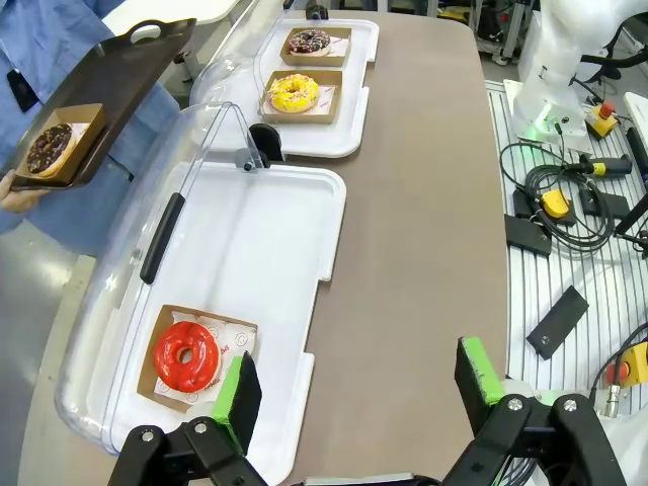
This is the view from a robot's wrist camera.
Prompt: How much deeper does the surface at (204, 199) sit in the image than the surface at (209, 76) in meters? A rough figure will do.
Response: 0.09 m

Prompt: How far back from the lens is the surface at (280, 27) in meters? A rough figure will do.
Response: 0.81 m

Prompt: Need depth of the surface at (184, 301) from the camera. [meters] A rough figure will do.
Response: 0.50 m

Prompt: Judge whether the surface at (367, 79) lies more than 0.5 m away from the camera. Reply YES or NO.
Response: YES

Prompt: Depth estimate for the surface at (74, 406), please. [meters] A rough figure will do.
Response: 0.27 m

